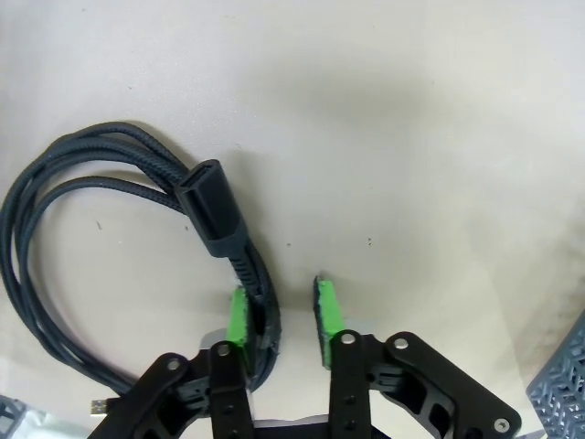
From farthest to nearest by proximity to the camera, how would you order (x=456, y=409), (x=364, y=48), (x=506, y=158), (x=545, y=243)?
(x=545, y=243)
(x=506, y=158)
(x=364, y=48)
(x=456, y=409)

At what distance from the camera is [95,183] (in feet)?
0.39

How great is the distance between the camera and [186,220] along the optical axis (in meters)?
0.14

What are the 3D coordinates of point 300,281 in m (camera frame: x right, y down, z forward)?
(0.003, 0.027, 0.158)

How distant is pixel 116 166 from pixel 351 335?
0.376 ft

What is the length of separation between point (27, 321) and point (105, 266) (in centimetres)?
7.2

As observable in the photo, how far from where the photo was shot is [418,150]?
13.6 centimetres

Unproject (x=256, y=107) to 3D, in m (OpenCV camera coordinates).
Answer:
(-0.015, -0.046, 0.124)

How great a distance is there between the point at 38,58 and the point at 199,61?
0.259 ft

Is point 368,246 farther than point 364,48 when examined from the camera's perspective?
Yes

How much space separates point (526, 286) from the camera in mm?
177

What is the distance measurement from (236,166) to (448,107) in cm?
9.5

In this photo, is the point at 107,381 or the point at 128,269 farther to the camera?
the point at 107,381

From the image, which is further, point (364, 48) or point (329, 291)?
point (329, 291)

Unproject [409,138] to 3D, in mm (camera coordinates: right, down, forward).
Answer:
(50, -37, 133)

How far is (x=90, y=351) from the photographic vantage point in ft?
0.56

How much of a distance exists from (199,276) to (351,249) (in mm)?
73

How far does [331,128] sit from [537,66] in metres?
0.11

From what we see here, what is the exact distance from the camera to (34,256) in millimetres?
141

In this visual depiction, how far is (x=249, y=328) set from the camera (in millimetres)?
129

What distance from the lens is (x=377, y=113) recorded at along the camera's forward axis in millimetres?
128

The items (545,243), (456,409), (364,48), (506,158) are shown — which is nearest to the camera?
(456,409)

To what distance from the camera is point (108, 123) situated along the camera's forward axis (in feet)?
0.38
